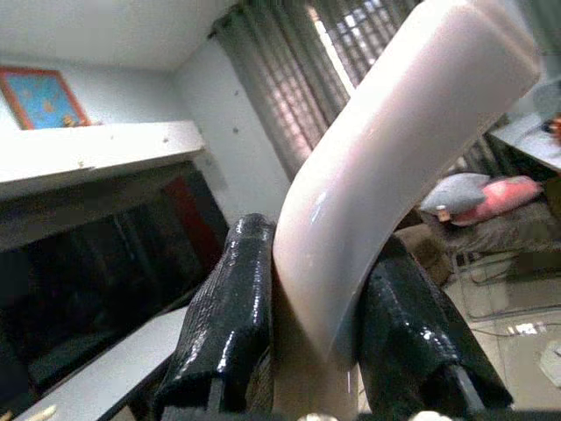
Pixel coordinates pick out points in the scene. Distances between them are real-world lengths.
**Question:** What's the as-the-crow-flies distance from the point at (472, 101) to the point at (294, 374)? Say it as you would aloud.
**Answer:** Six centimetres

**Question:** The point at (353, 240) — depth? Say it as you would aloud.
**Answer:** Seven centimetres

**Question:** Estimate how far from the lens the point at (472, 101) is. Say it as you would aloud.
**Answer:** Six centimetres

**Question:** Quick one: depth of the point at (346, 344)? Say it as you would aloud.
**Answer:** Seven centimetres

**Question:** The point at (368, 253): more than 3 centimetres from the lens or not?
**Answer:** Yes

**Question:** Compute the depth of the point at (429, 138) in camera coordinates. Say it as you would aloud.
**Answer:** Six centimetres

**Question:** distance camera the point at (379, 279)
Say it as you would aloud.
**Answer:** Seven centimetres

